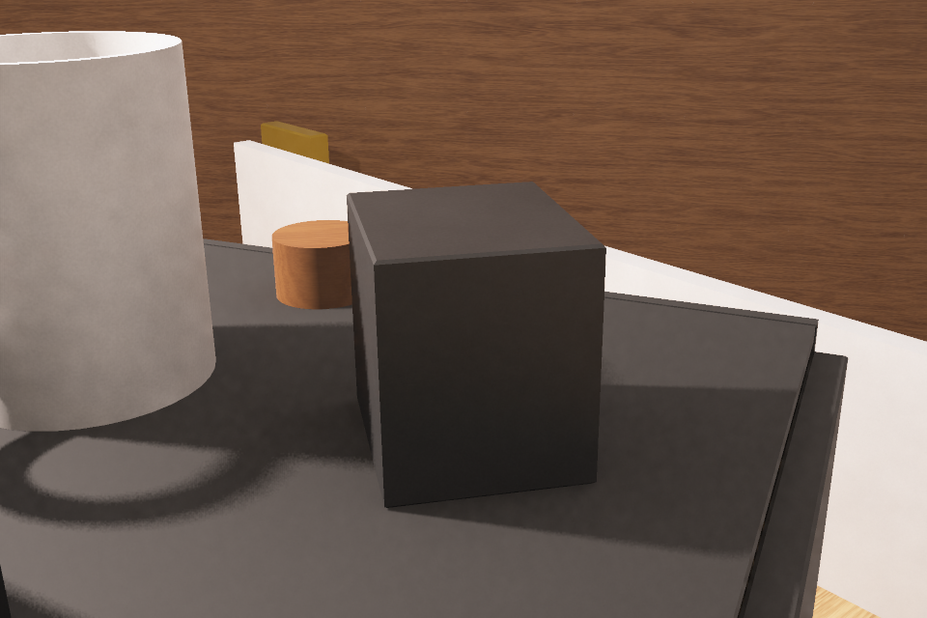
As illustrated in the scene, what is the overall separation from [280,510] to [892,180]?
87.03 inches

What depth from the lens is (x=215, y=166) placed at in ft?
8.305

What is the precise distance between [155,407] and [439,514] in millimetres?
101

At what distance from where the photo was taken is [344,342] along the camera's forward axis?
34.4 centimetres

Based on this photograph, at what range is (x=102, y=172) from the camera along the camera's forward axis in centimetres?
26.8

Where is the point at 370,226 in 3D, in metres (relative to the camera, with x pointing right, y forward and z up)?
(-0.023, 0.250, 0.020)

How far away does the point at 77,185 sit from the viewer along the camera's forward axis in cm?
26.6

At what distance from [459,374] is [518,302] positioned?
2.2cm

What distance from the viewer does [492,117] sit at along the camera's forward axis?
2.341 metres

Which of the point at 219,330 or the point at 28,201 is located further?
the point at 219,330

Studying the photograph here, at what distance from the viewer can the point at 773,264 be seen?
232.5 centimetres

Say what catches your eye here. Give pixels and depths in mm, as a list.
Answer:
- cylinder [313, 265]: 367 mm

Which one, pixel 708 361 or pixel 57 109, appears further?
pixel 708 361

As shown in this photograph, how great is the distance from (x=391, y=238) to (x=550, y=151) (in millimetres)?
2139

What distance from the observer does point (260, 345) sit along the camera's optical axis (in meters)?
0.343

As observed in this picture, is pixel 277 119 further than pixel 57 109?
Yes

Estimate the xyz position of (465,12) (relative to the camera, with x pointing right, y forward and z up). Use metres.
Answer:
(0.005, 2.269, 0.661)

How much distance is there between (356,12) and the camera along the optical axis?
7.612 ft
